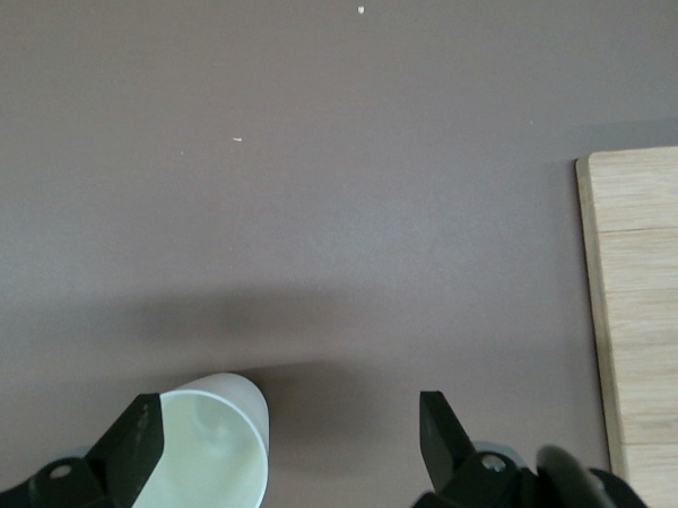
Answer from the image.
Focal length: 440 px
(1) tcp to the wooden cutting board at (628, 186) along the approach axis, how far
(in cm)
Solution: 11.9 cm
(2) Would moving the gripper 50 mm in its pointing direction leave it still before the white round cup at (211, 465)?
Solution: yes
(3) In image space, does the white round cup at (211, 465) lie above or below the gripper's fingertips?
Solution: below
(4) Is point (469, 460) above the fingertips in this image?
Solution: no
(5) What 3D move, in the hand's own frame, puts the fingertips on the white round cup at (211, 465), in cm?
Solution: 5.5 cm to the left, 9.4 cm down, 9.8 cm forward
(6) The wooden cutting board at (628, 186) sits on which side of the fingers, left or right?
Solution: right
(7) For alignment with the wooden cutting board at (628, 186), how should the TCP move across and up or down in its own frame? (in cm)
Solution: 20.8 cm to the right, 7.9 cm up
